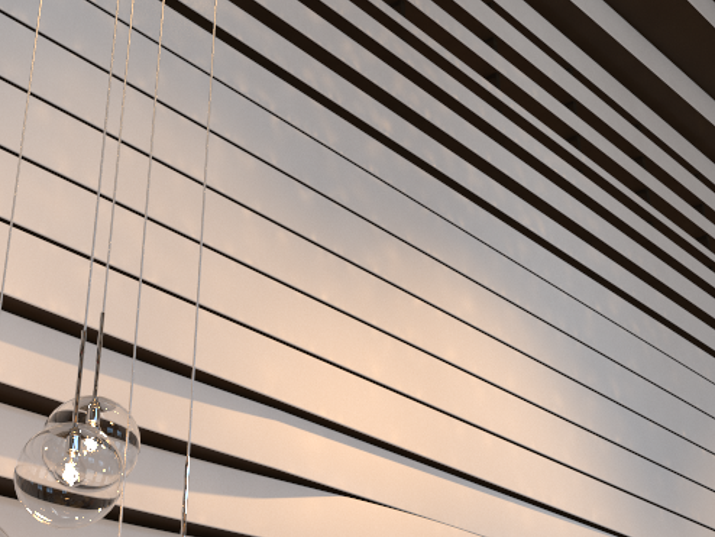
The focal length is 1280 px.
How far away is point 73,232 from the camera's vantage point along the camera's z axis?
3088 millimetres

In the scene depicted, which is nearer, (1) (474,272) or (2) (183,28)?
(2) (183,28)

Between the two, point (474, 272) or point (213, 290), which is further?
point (474, 272)

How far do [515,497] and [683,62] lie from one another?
114 inches

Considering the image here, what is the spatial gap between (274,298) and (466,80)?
169cm

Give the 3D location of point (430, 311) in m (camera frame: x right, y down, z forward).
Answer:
(0.24, 0.14, 4.13)

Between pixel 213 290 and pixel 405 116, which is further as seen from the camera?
pixel 405 116

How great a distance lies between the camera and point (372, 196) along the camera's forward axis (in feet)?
13.4

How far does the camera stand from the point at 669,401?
5.28m

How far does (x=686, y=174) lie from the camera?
632 centimetres

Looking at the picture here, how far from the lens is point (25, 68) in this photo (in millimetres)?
3139

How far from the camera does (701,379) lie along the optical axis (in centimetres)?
559

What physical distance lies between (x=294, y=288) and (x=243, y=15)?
85 cm

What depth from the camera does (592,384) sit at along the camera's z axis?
4.82m

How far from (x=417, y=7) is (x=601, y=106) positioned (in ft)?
4.41

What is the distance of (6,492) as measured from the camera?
301 centimetres

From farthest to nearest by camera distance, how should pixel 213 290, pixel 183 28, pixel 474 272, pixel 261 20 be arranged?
pixel 474 272, pixel 261 20, pixel 183 28, pixel 213 290

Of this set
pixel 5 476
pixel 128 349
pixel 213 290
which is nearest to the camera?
pixel 5 476

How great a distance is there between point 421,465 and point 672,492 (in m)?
1.61

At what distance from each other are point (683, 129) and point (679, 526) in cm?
230

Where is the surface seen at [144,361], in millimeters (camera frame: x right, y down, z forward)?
(-533, 234, 3229)

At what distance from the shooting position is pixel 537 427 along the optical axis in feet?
14.5

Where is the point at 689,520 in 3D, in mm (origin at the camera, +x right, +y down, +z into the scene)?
(1365, 1035, 5140)
